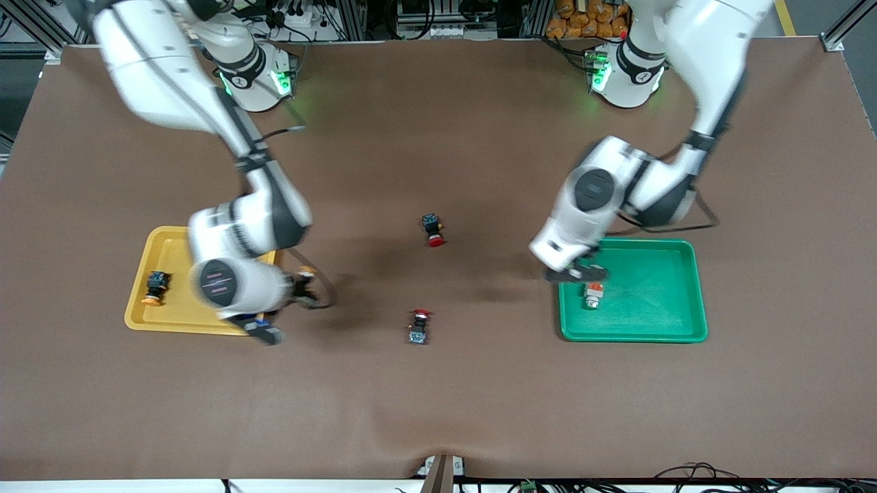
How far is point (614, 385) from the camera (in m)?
1.004
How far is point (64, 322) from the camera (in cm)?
107.5
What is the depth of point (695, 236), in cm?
112.7
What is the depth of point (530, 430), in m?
0.978
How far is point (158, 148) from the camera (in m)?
1.242
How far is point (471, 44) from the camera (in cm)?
133.6
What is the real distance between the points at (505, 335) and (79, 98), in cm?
139.7
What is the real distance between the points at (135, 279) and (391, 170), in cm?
68.5
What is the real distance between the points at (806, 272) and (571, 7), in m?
1.588
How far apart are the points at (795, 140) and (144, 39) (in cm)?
150.4
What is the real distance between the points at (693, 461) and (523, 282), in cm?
51.8
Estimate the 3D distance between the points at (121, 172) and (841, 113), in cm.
199.6
